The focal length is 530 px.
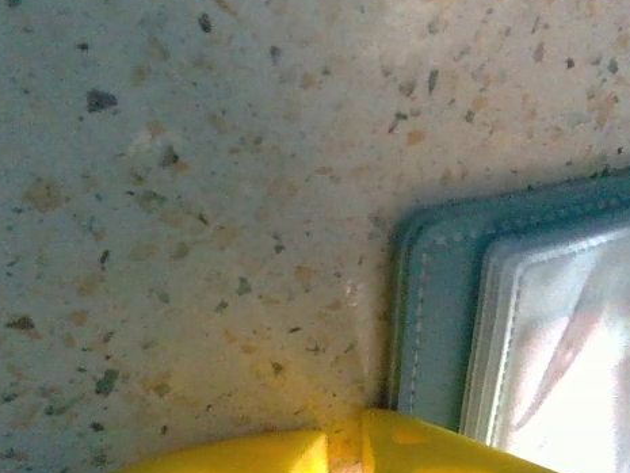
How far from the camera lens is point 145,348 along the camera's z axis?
2.68 inches

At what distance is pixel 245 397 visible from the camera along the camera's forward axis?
7.8 centimetres

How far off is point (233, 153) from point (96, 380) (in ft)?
0.11

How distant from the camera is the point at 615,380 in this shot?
116 mm

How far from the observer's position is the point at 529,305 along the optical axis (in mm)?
87

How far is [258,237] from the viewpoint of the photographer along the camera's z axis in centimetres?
6.9

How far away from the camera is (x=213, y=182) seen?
0.06 meters

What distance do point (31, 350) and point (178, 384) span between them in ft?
0.06

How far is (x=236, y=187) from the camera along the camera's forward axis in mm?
65

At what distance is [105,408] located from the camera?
69mm

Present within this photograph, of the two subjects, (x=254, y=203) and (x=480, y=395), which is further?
(x=480, y=395)

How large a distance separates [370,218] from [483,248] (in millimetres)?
21

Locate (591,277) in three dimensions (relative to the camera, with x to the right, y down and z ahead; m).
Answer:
(0.050, 0.007, 0.094)

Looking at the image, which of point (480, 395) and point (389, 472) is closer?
point (389, 472)

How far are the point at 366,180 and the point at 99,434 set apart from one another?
4.9cm

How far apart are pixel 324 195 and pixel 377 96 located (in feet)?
0.05

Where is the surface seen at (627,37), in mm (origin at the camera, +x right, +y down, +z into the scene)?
(50, -32, 83)

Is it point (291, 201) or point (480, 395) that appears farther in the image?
point (480, 395)

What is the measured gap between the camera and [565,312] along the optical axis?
0.09m

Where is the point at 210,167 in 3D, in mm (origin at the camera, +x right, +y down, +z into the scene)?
(-12, -8, 63)

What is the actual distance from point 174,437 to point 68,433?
0.046 feet
